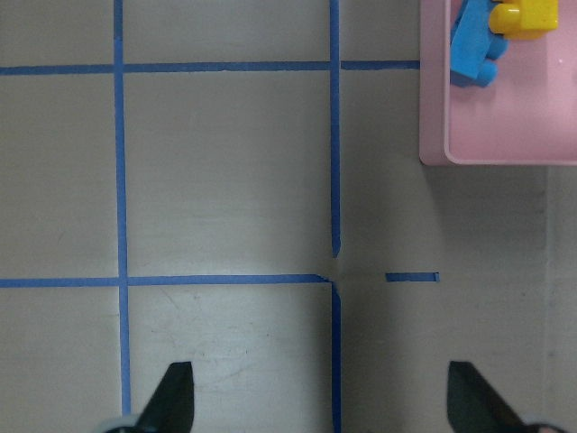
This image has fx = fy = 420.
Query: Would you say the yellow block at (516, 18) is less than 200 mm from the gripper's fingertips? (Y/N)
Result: N
